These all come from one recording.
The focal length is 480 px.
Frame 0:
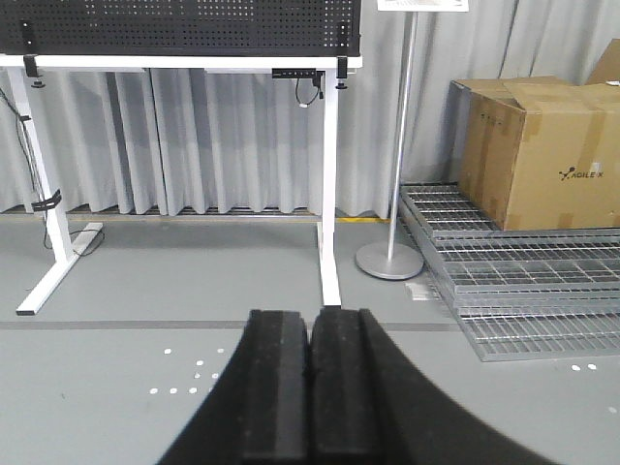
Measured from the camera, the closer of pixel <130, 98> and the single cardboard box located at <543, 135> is the single cardboard box located at <543, 135>.
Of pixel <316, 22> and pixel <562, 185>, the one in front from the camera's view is pixel <316, 22>.
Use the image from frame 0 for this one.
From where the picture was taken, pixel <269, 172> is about 7.6 feet away.
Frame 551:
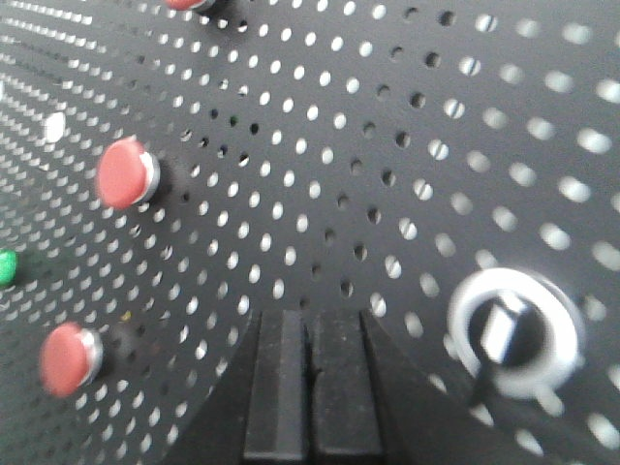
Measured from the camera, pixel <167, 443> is 0.8 feet away.
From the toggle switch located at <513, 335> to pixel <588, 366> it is 0.1 feet.
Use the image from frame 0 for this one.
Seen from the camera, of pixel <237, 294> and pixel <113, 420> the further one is pixel <237, 294>.
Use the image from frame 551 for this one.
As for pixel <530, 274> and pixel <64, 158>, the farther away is pixel <64, 158>.
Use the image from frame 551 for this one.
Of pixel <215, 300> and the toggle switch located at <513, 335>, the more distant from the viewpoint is pixel <215, 300>.
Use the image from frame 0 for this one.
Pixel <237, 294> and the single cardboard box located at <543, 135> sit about 4.0 feet from each other.
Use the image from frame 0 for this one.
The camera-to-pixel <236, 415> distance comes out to 0.3 feet.
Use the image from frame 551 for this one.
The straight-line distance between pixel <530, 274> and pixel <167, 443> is 0.7 feet.
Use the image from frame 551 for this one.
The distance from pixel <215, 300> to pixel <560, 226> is 0.5 feet.
